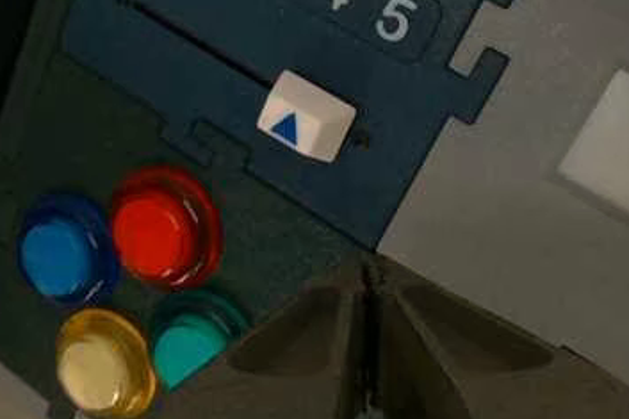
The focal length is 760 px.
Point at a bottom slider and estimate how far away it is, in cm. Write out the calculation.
Position in the image: (305, 120)
Endpoints: (267, 96), (344, 140)
Apparent size = √((344 - 267)² + (140 - 96)²) = 89 px
Real size ≈ 2.0 cm
Depth = focal length × real size / apparent size = 760 × 2.0 / 89 = 17.1 cm
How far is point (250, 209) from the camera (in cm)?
18.8
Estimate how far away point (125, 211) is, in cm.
19.2
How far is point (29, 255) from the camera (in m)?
0.206
